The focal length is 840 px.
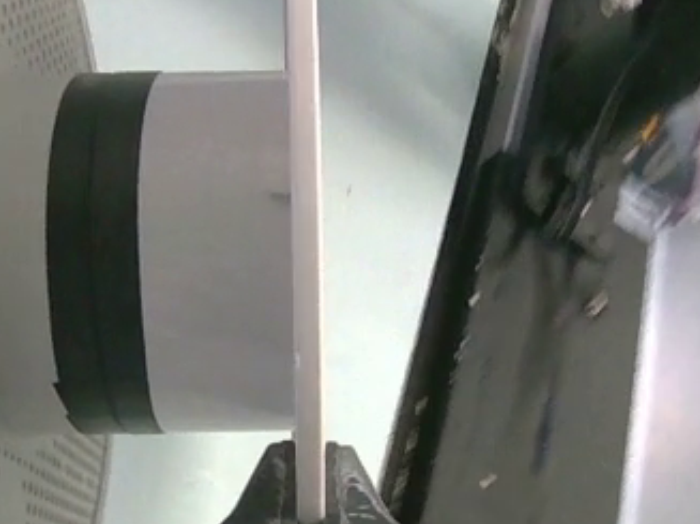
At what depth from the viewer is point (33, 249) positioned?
0.155 m

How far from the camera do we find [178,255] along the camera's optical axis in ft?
0.518

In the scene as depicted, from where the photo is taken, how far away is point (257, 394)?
0.168 meters

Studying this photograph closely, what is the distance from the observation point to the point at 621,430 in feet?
1.465

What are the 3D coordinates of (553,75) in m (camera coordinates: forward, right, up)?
(0.508, 0.119, 0.108)

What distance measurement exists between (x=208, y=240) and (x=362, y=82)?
292 millimetres

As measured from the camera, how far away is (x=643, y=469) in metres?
0.449

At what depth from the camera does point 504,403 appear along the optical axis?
409 millimetres

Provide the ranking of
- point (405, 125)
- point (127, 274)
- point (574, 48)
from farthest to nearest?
1. point (574, 48)
2. point (405, 125)
3. point (127, 274)

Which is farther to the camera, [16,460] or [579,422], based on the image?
[579,422]

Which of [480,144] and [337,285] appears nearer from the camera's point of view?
[337,285]

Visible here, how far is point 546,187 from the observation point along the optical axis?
0.472m

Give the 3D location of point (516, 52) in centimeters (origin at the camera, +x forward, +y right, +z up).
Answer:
(51.5, 9.8, 12.3)

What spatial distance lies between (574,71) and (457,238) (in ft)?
0.438

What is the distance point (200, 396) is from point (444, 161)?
0.305 m

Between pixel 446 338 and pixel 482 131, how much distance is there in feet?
0.432

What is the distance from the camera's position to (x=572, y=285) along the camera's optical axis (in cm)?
46.4

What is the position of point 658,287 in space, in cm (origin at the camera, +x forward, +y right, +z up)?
(51.0, 18.5, -1.6)

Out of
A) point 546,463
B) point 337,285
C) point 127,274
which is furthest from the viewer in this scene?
point 546,463

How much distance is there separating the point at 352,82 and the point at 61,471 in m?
0.288

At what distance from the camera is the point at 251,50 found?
1.317 ft

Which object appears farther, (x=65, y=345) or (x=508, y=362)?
(x=508, y=362)

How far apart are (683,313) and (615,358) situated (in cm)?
8.1
